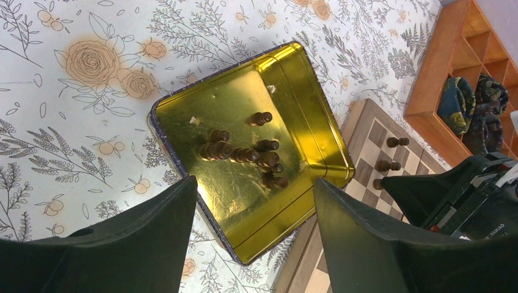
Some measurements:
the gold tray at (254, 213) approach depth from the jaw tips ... 2.1in
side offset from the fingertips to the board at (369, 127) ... 6.0in to the right
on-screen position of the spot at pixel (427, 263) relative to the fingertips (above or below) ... below
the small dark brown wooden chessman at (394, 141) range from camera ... 14.6in
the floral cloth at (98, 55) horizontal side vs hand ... left
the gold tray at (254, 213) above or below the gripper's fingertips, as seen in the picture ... below
